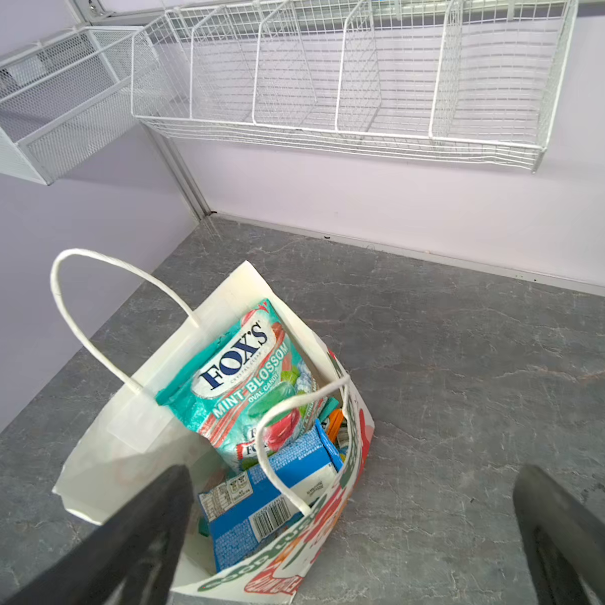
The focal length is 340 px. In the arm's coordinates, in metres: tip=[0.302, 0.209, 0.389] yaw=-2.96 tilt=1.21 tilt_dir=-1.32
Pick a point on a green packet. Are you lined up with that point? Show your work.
Green packet: at (246, 372)
Going straight down, the gripper lands at: (405, 582)
Gap right in the picture ≈ -0.121 m
Gap up in the picture ≈ 0.131 m
Picture right, in the arm's axes = (cos(yaw), sin(yaw)) = (cos(-2.96), sin(-2.96)) = (-0.984, -0.181)
Picture up, in the arm's axes = (-sin(yaw), cos(yaw)) = (0.181, -0.984)
Move = gap right · picture right + gap up · picture up = -0.121 · (-0.984, -0.181) + 0.131 · (0.181, -0.984) = (0.143, -0.107) m
New position = tip + move = (0.302, 0.209) + (0.143, -0.107) = (0.445, 0.102) m
Length of the move = √(0.143² + (-0.107)²) = 0.179 m
Lined up (within 0.02 m)? 0.179 ≥ 0.02, so no
